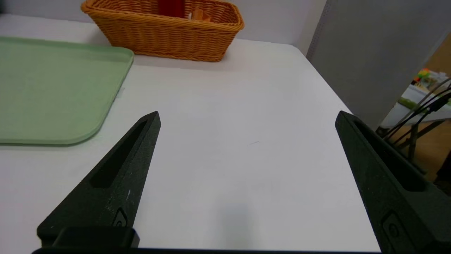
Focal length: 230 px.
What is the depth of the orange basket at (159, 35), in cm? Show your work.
True size ≈ 25.4 cm
Edge pixels: (101, 30), (239, 30)
Apparent size = 239 - 101 = 138 px
Depth = focal length × true size / apparent size = 230 × 25.4 / 138 = 42.3 cm
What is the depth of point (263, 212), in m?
0.235
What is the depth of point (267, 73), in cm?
48.6
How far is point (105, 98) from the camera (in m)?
0.339
